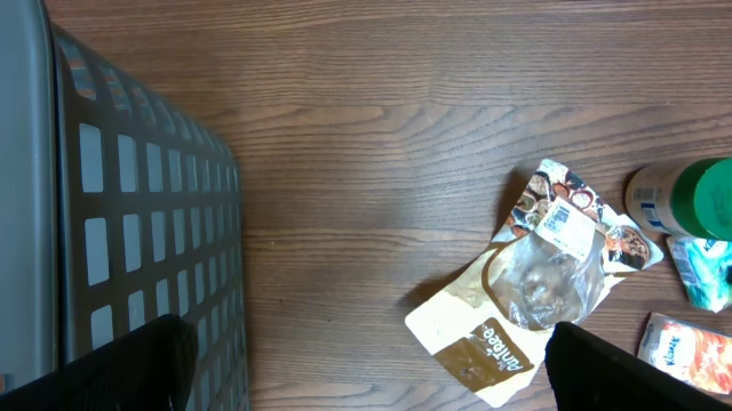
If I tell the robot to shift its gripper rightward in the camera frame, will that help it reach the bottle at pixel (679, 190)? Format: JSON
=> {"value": "yes"}
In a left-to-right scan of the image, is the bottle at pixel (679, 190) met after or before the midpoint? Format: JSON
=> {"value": "after"}
